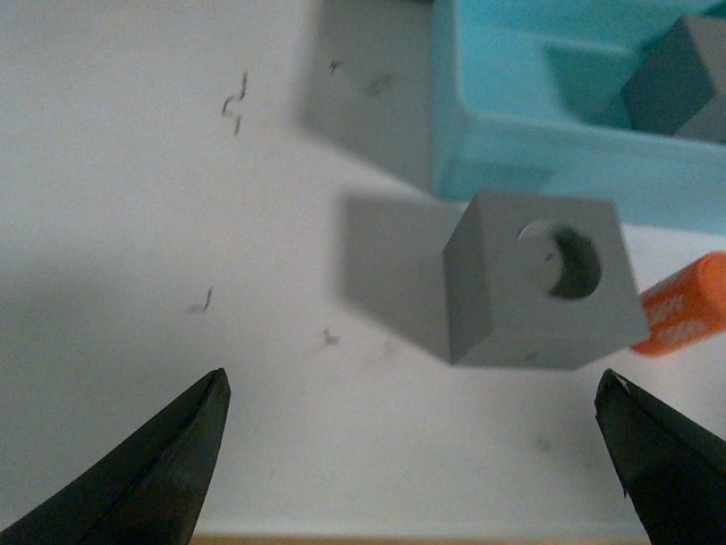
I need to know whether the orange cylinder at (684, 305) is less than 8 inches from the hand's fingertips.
No
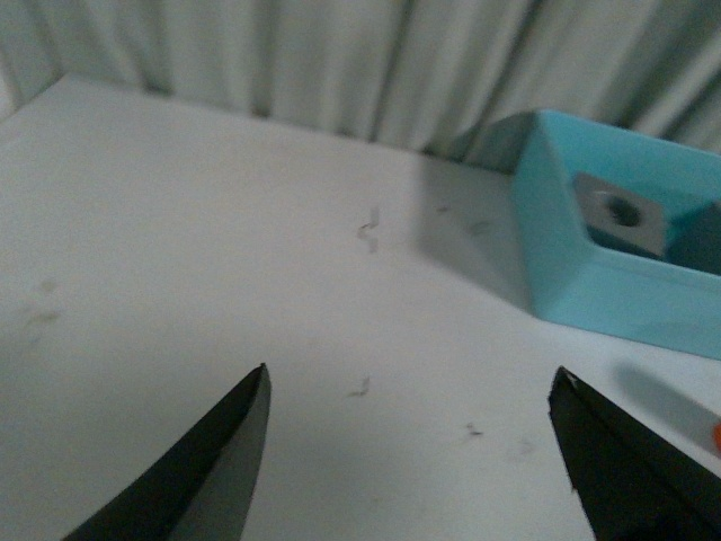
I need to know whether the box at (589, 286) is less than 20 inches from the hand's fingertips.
Yes
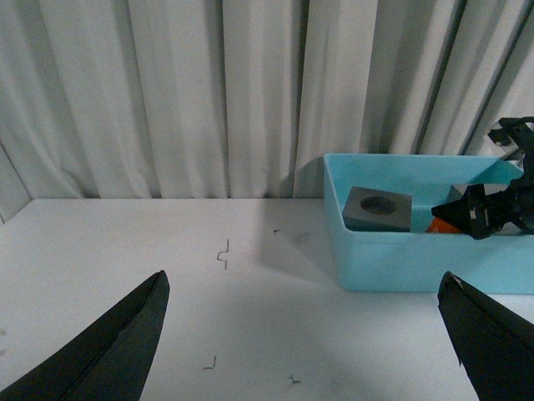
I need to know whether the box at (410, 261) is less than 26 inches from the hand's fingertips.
Yes
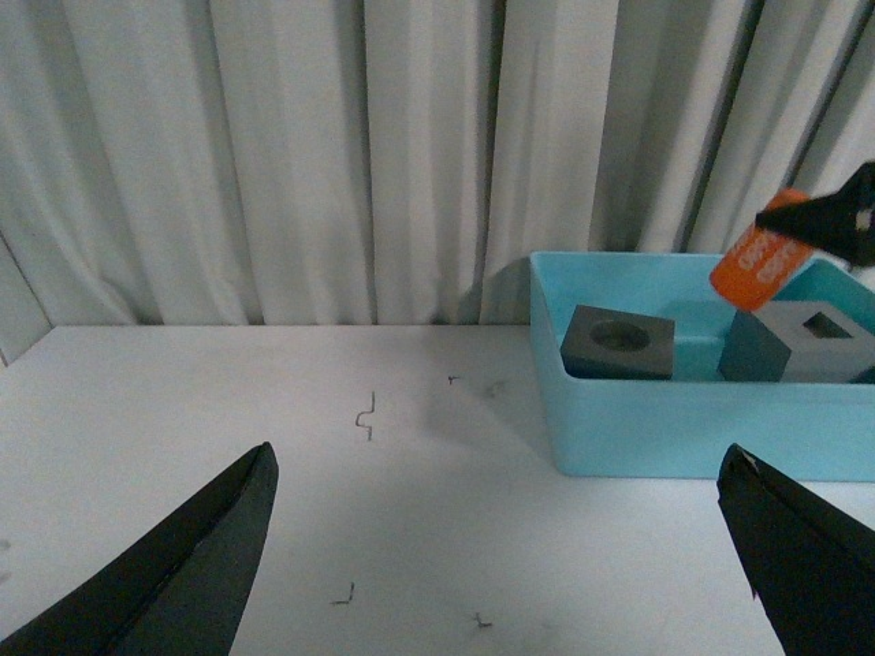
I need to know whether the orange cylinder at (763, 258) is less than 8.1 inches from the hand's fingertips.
No
